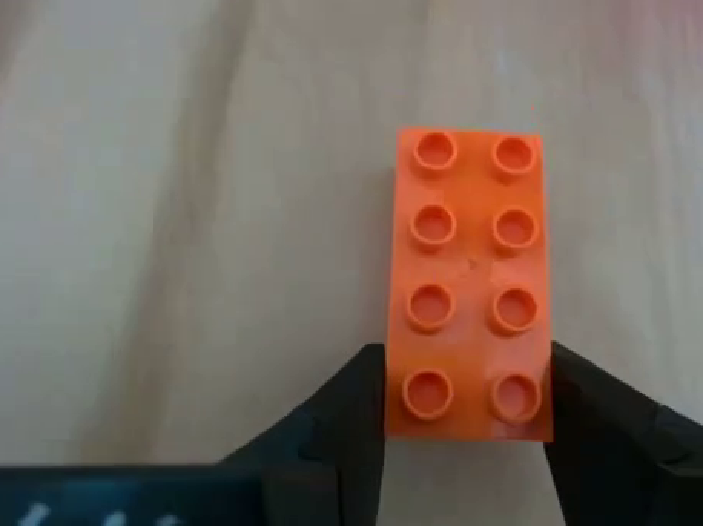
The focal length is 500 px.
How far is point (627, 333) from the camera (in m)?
0.12
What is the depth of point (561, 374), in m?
0.09
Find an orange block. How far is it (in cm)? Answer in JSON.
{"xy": [467, 307], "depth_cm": 8.7}
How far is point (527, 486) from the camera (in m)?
0.11
